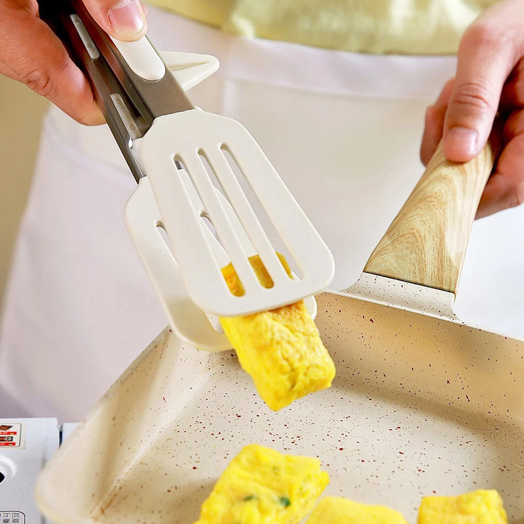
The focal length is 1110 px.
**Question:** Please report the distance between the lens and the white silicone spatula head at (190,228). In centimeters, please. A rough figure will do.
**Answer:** approx. 45 centimeters

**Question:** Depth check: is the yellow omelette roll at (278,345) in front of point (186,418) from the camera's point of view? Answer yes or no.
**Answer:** yes

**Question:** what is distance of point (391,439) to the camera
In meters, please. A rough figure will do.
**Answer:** approx. 0.54 meters

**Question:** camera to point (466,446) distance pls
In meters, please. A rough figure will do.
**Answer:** approx. 0.54 meters

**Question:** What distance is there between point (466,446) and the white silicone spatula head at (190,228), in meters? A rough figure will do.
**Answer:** approx. 0.19 meters

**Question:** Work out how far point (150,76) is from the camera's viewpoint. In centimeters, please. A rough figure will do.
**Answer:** approx. 53 centimeters

